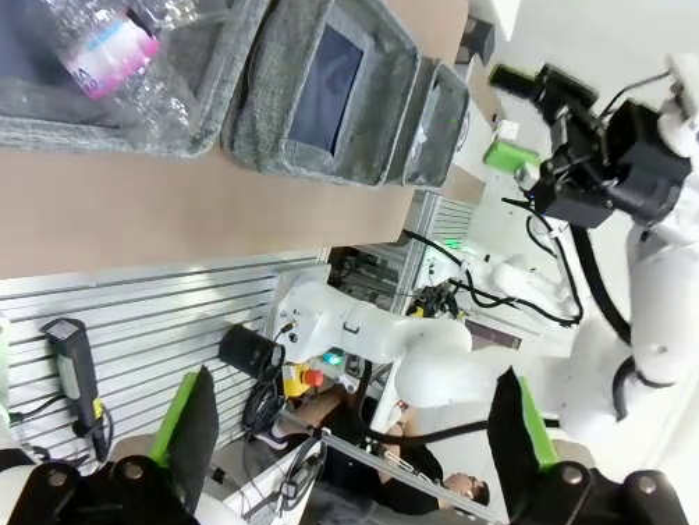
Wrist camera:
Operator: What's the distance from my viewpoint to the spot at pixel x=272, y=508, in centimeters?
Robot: Somewhere near 116.6 centimeters.
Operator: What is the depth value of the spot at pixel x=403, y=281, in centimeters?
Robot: About 214.8 centimeters from the camera.
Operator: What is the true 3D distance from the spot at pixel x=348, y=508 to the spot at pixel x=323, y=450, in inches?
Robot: About 61.2 inches, straight-line.
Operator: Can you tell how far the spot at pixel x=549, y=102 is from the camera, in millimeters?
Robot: 388 millimeters, roughly.
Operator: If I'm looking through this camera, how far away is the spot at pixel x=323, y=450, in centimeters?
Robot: Close to 133.8 centimeters.
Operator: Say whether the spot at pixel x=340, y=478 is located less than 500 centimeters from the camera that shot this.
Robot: Yep
